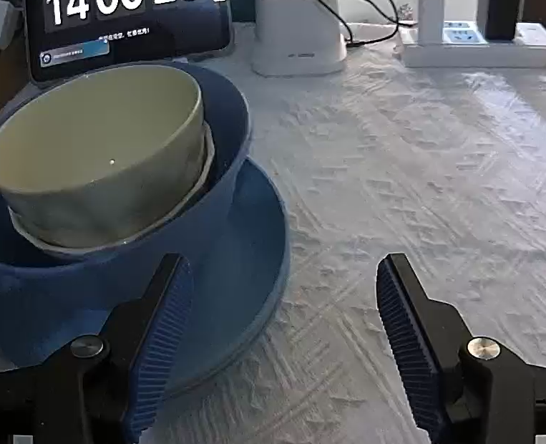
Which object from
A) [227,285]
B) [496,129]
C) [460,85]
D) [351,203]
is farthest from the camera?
[460,85]

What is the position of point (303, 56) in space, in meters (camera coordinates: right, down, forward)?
(0.032, -0.173, 0.438)

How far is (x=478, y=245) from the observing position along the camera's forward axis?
26.1 centimetres

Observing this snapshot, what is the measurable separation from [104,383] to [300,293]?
0.607ft

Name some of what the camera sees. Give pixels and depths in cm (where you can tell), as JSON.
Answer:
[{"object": "cloth", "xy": [506, 192], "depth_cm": 28.8}, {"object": "blue plate", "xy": [248, 252], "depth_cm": 26.3}, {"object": "blue bowl", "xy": [218, 137]}, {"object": "cream bowl", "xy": [95, 144], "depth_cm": 24.1}]

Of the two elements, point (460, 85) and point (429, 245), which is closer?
point (429, 245)

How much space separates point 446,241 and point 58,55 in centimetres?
44.4

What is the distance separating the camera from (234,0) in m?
0.482

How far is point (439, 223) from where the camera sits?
0.279 m

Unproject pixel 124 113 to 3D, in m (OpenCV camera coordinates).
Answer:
(-0.087, -0.061, 0.240)

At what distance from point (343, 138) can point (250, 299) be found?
171 millimetres

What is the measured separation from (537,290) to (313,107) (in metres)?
0.248

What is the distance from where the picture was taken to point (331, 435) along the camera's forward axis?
19.7cm

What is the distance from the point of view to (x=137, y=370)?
0.080m

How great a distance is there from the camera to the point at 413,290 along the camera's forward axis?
101 mm

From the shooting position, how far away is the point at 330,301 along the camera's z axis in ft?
0.822

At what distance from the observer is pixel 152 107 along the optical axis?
23.4cm
